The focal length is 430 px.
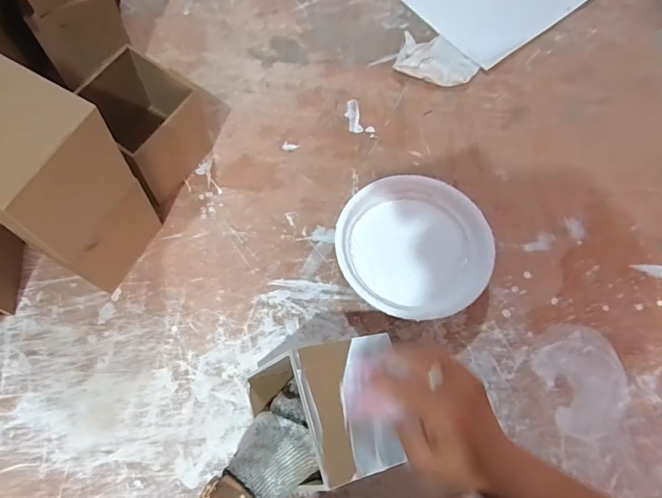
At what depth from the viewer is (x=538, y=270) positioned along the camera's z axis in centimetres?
56.4

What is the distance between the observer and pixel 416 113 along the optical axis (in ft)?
2.120

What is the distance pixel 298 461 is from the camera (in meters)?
0.345

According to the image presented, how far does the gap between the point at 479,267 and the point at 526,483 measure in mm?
251

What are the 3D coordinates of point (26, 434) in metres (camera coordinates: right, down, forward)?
(-0.333, 0.203, 0.414)

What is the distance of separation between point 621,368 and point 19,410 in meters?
0.685

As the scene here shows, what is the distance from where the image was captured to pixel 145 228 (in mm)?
494

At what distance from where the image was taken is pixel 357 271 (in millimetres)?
503

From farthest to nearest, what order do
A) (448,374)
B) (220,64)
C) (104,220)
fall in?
(220,64), (104,220), (448,374)

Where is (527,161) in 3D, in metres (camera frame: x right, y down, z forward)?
(0.258, -0.114, 0.628)

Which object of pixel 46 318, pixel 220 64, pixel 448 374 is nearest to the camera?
pixel 448 374

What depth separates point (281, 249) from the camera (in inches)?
21.27

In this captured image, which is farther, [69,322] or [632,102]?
[632,102]

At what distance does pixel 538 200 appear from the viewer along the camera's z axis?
60.5 centimetres

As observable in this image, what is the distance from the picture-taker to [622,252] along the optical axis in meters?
0.587

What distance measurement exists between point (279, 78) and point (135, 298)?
1.241ft

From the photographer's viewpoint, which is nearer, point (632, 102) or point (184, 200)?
point (184, 200)

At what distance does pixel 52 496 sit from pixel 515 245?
1.994 feet

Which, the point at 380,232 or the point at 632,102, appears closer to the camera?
the point at 380,232

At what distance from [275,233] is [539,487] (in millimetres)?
374

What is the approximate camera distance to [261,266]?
52.9 centimetres

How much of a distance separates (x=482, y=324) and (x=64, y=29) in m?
0.636

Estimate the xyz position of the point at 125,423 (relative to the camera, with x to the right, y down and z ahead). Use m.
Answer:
(-0.227, 0.192, 0.431)
